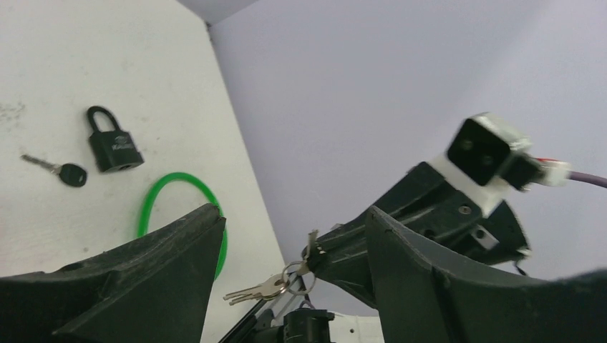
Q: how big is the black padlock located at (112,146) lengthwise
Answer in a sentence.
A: Taking its longest dimension, the black padlock located at (112,146) measures about 9.3cm.
